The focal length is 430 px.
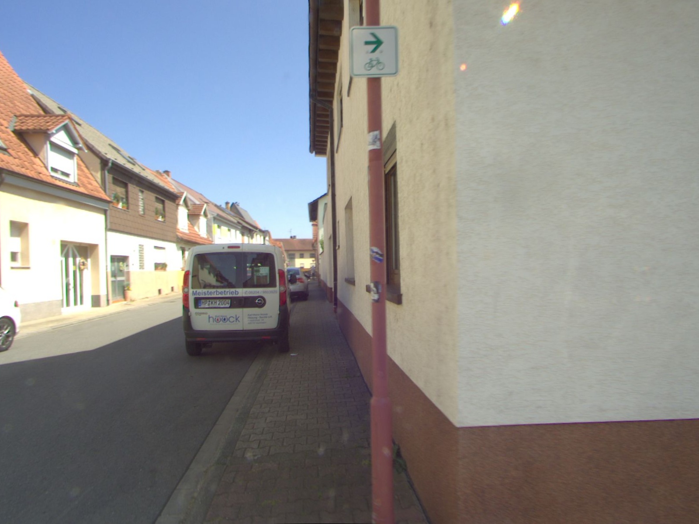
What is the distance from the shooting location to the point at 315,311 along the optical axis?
13835 millimetres

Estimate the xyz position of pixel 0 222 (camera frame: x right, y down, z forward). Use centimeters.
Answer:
(-953, -103, 1123)

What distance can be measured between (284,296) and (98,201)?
13135 millimetres

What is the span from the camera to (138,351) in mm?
7469

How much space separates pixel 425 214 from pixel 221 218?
126 ft

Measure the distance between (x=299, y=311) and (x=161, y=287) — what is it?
13.5 metres

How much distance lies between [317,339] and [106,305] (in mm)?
12811

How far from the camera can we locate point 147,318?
1255 centimetres

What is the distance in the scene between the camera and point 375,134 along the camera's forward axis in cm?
222

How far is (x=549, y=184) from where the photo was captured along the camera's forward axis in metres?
2.13

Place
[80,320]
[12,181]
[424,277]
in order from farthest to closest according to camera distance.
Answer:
[80,320]
[12,181]
[424,277]

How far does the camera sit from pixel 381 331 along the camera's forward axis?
4174 mm

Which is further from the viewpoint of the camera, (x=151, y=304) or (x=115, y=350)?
(x=151, y=304)

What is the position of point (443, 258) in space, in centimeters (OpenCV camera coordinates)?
(51, -2, 234)

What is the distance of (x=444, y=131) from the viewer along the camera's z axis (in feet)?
7.49

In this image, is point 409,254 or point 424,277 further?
point 409,254

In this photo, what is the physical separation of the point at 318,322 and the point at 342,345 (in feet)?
11.5

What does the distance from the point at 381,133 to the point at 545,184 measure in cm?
83

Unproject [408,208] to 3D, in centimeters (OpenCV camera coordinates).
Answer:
(42, -36, 307)

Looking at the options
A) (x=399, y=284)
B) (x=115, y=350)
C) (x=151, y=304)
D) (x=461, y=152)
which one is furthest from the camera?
(x=151, y=304)

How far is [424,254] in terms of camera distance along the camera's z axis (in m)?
2.73

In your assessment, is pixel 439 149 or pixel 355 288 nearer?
pixel 439 149

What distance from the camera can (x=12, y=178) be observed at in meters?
11.7
